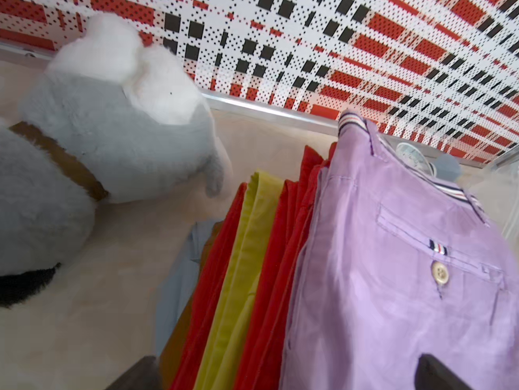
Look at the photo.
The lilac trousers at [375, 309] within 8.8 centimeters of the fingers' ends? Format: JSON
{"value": true}
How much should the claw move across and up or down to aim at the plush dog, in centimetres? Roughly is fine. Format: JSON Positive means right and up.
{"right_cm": -19, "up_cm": 2}
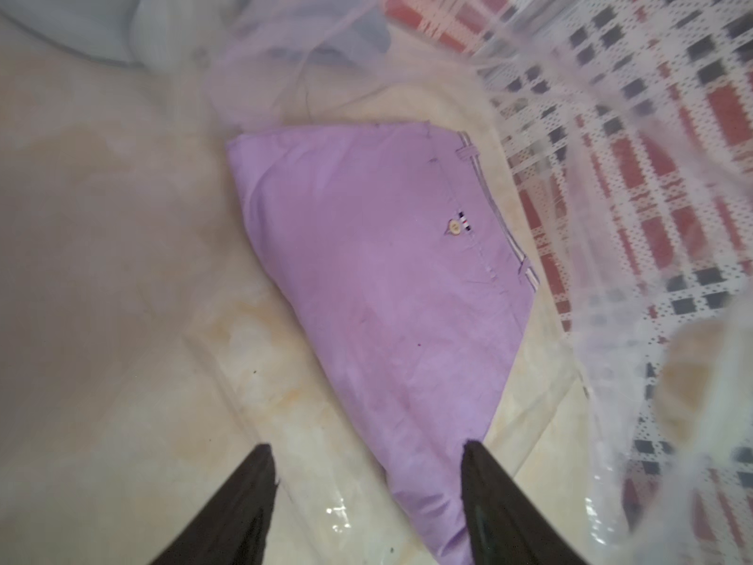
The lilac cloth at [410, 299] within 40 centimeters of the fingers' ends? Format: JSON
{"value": true}
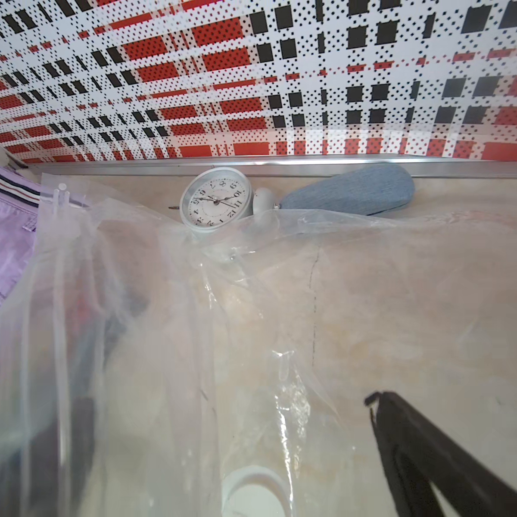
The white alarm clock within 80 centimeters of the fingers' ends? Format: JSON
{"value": true}
